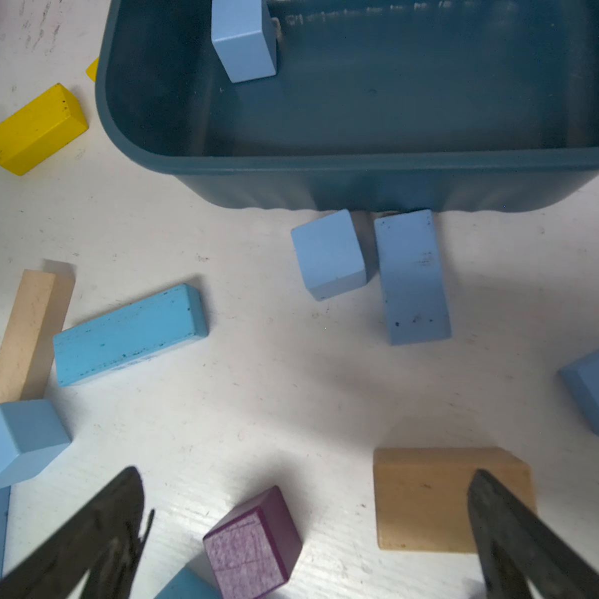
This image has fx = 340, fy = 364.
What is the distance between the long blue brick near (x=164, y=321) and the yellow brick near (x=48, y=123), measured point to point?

15.9 cm

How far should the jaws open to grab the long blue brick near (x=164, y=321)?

3.0 cm

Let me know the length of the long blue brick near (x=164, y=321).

8.9 cm

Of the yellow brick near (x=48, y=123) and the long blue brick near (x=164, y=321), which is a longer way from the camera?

the yellow brick

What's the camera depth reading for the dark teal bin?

18.9 cm

